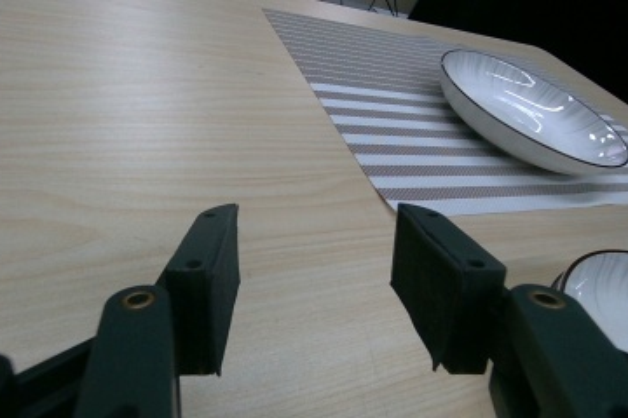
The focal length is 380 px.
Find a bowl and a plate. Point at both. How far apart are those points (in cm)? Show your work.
Bowl: at (529, 105), depth ~ 40.8 cm
Plate: at (614, 295), depth ~ 19.1 cm
Difference in the image plane ~ 18.4 cm
Depth difference = 40.8 - 19.1 = 21.7 cm
Straight-line distance = sqrt(difference in the image plane**2 + depth difference**2) = sqrt(18.4**2 + 21.7**2) = 28.5 cm
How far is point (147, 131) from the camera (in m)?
0.218
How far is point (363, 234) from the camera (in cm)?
21.1
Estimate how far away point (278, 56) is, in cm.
33.6
